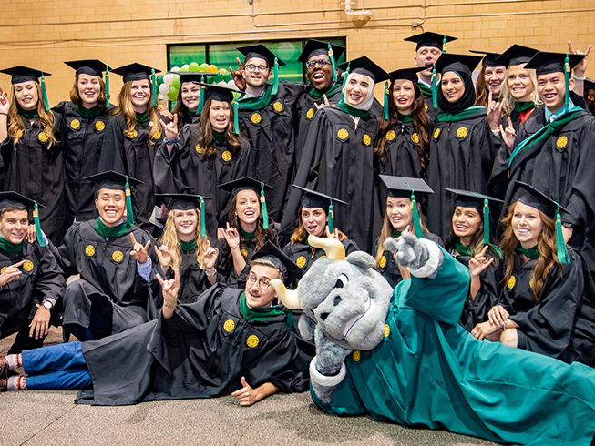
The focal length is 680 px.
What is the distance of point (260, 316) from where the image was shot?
3723 mm

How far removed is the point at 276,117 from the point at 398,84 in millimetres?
1229

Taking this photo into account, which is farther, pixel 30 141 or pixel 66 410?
pixel 30 141

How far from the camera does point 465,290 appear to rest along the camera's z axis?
3092 mm

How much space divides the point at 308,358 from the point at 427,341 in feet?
2.62

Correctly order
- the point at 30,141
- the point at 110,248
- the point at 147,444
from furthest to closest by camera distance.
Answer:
1. the point at 30,141
2. the point at 110,248
3. the point at 147,444

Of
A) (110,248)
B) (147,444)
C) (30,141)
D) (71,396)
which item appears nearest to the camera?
(147,444)

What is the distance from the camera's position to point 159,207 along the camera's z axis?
5.56 m

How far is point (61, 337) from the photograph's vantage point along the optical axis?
4.90 metres

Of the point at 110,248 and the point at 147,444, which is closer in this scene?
the point at 147,444

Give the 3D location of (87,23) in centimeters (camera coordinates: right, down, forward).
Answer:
(-395, -375, 1260)

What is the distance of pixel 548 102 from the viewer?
4278 millimetres

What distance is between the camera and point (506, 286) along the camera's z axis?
3.81 m

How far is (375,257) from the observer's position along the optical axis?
425 cm

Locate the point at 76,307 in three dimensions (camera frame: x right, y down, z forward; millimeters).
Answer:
(-1334, 510, 4059)

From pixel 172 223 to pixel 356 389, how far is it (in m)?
1.71

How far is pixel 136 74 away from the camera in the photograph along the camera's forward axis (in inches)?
215

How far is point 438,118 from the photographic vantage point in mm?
4893

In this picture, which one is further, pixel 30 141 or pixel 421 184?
pixel 30 141

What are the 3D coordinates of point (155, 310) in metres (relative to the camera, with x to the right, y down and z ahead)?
(-0.90, 0.55, 4.26)

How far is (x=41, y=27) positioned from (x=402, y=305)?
1157 centimetres

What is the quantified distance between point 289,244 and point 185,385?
1209 millimetres

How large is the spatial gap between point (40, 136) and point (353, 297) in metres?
3.38
